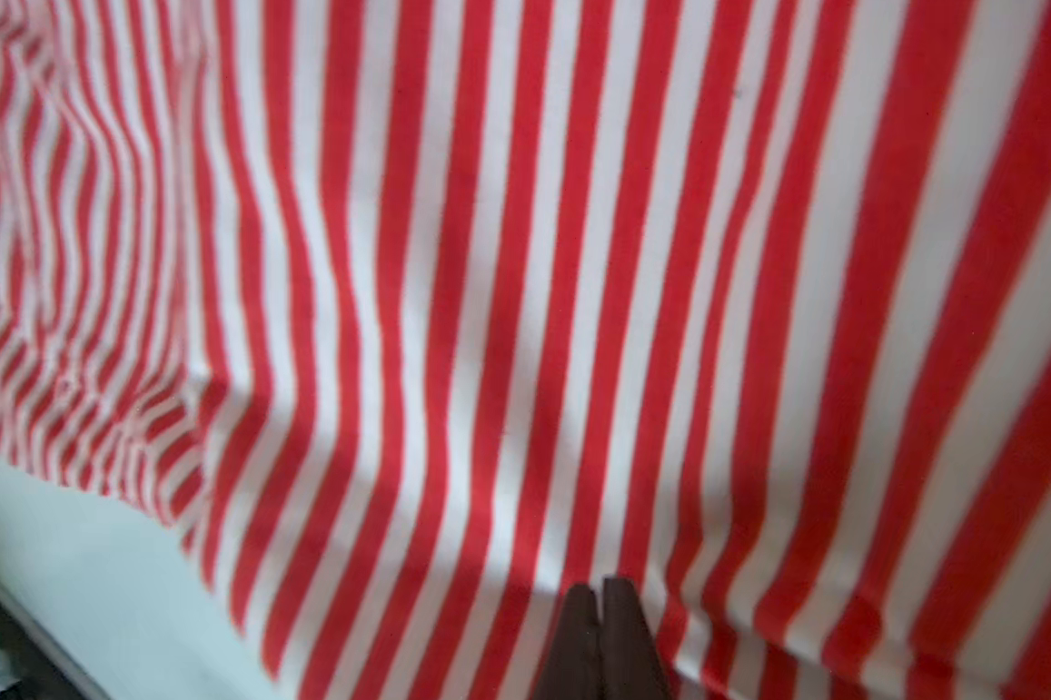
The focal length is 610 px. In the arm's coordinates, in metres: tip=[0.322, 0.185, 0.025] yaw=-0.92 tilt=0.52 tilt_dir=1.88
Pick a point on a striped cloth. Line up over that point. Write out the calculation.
Striped cloth: pixel (754, 175)
Spot straight below the gripper: (632, 547)
Error right in the picture ≈ 0.018 m
Error up in the picture ≈ 0.064 m
Picture right, in the arm's axes = (cos(yaw), sin(yaw)) = (cos(-0.92), sin(-0.92)) = (0.606, -0.796)
Picture up, in the arm's axes = (-sin(yaw), cos(yaw)) = (0.796, 0.606)
Move = error right × picture right + error up × picture up = 0.018 × (0.606, -0.796) + 0.064 × (0.796, 0.606) = (0.062, 0.024) m
Target = tip + move = (0.322, 0.185) + (0.062, 0.024) = (0.384, 0.209) m
Length of the move = √(0.062² + 0.024²) = 0.066 m
Already lined up (within 0.02 m)? 0.066 ≥ 0.02, so no
